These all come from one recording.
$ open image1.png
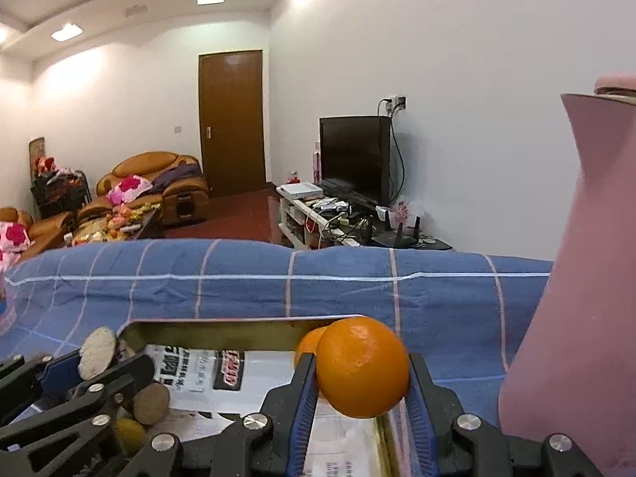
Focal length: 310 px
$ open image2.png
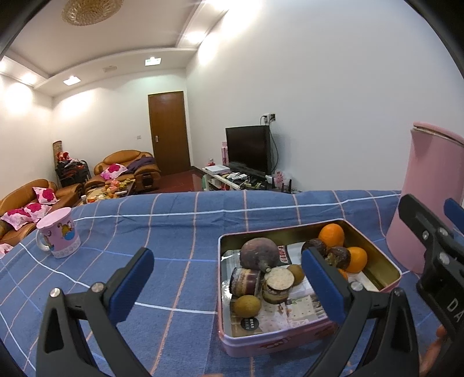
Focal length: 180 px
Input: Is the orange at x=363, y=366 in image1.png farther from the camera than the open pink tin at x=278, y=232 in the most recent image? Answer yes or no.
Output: No.
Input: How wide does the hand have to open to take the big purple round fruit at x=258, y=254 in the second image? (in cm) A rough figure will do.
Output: 5 centimeters.
